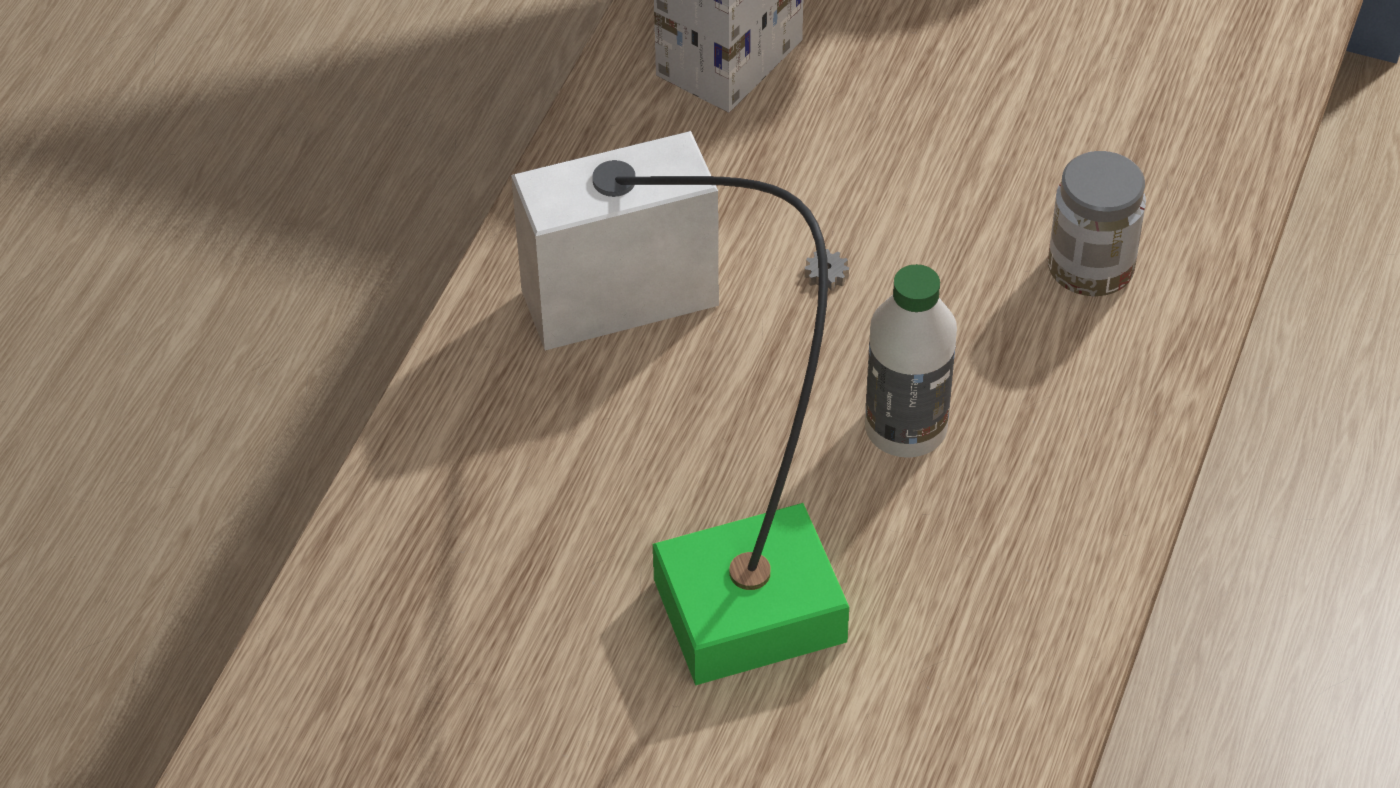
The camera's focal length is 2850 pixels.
The surface at (583, 25) nearer to the lens than the jar @ (1097, 223)? Nope
So how far is the surface at (759, 551) from the gear @ (835, 270)? I need it in meters. Reply in plain English. They're about 0.30 m apart.
I'd like the distance from the camera to the surface at (1268, 313). I need it in meters. Reply in plain English. It's roughly 2.83 m from the lens.
Depth reading at the gear @ (835, 270)? I need it in meters. Reply in plain English. Somewhere near 2.04 m.
